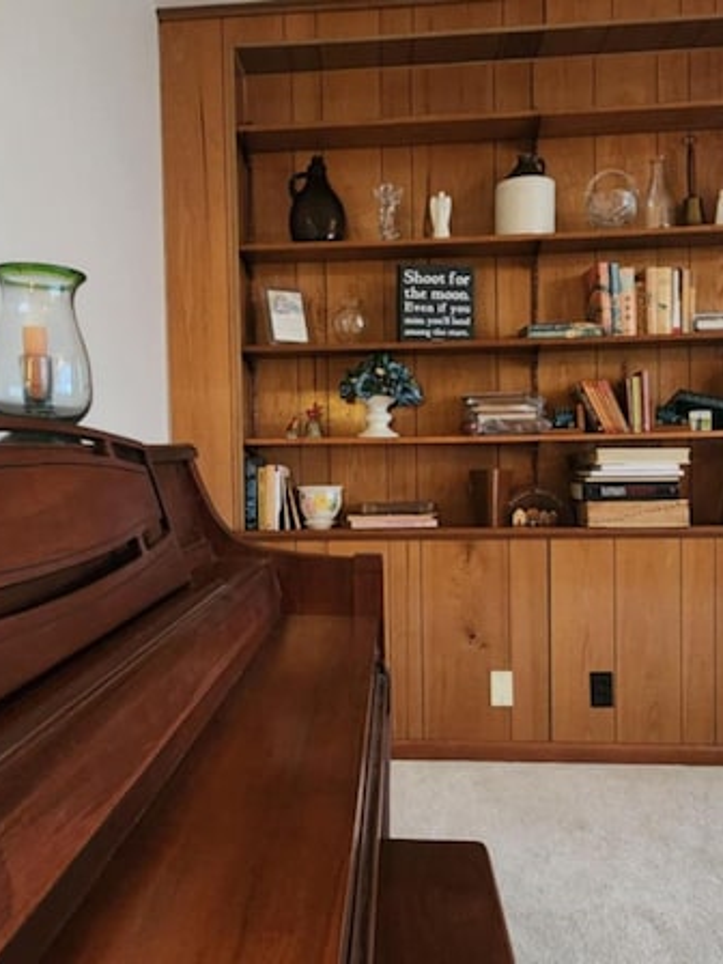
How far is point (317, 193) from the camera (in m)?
2.59
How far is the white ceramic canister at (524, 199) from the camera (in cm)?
249.4
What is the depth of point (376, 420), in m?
2.60
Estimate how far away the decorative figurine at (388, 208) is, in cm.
264.3
